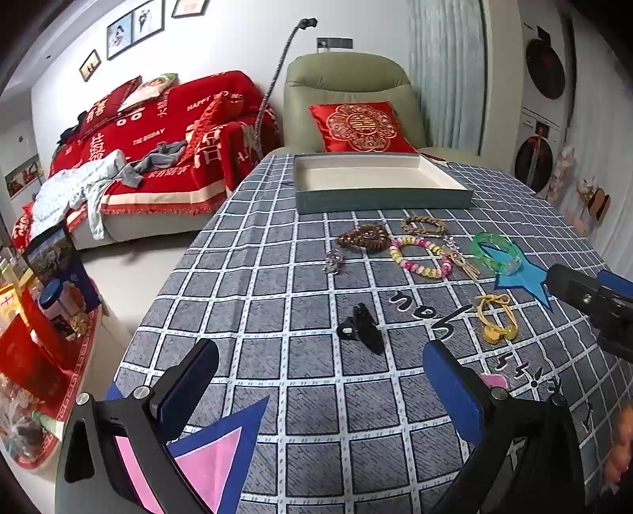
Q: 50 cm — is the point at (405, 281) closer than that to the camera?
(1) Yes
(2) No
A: (1) Yes
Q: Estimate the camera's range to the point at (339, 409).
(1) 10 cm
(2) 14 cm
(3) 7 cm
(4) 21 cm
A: (2) 14 cm
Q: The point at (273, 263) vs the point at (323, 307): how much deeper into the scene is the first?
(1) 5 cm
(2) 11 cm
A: (1) 5 cm
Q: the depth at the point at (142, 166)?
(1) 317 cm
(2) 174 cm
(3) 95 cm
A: (3) 95 cm
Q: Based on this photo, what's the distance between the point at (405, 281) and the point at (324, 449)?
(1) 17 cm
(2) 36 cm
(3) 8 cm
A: (1) 17 cm
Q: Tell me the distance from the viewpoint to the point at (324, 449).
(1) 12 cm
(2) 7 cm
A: (1) 12 cm
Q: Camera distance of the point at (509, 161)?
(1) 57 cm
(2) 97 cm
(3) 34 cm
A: (2) 97 cm
